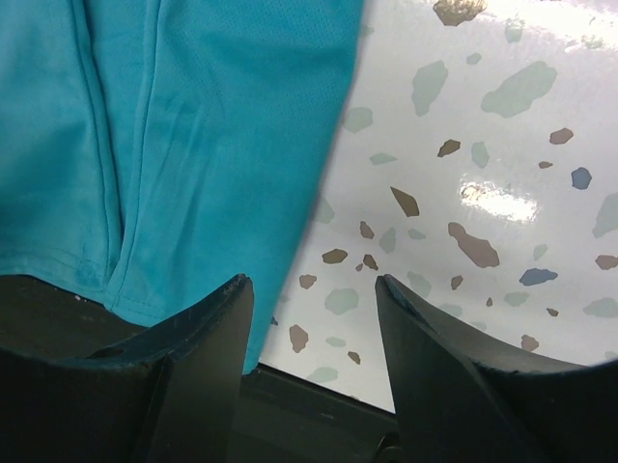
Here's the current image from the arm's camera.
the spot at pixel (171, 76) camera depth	174 mm.
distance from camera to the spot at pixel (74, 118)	195 mm.
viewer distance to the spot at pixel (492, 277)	185 mm.
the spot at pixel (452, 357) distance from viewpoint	70 mm.
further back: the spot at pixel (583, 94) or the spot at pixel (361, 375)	The spot at pixel (361, 375).
